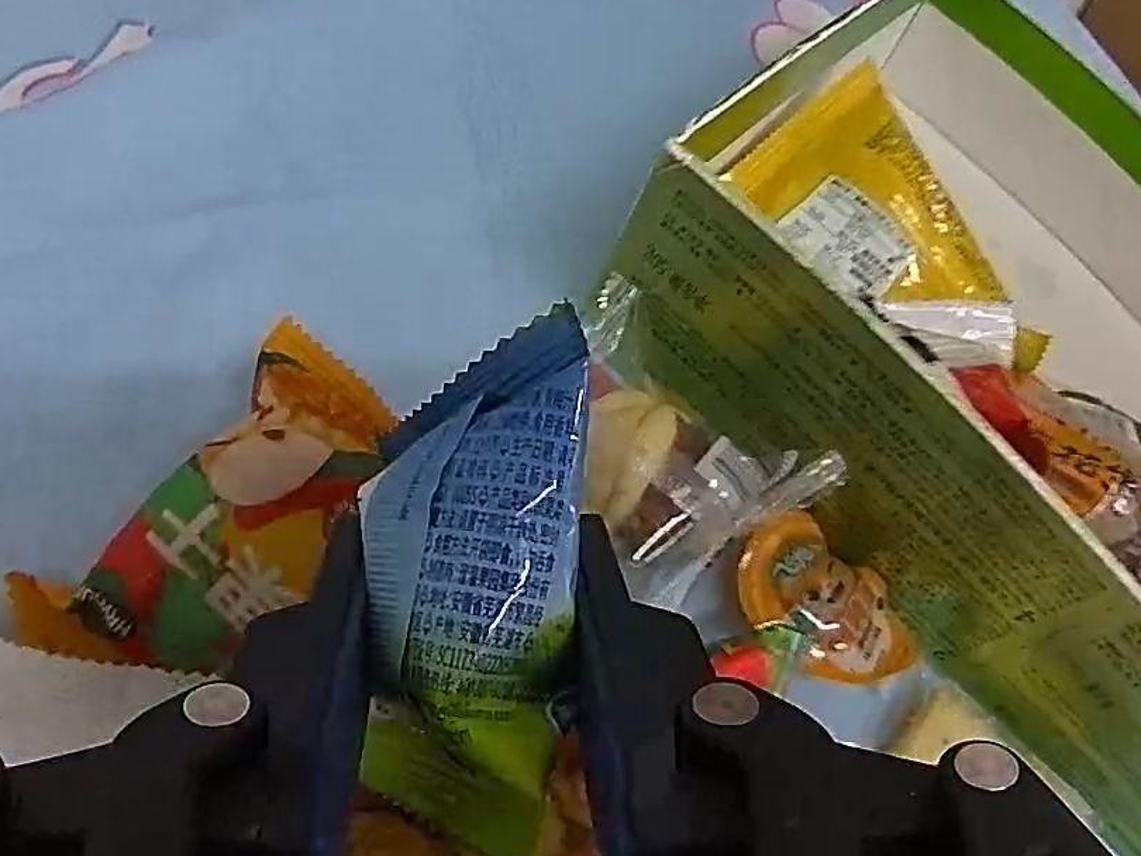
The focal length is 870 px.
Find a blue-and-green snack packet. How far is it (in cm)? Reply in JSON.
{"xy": [469, 513], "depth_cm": 10.6}
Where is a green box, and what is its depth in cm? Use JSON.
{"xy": [971, 532], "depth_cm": 15.9}
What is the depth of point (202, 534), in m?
0.157
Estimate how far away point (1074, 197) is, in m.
0.286
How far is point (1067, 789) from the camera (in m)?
0.166
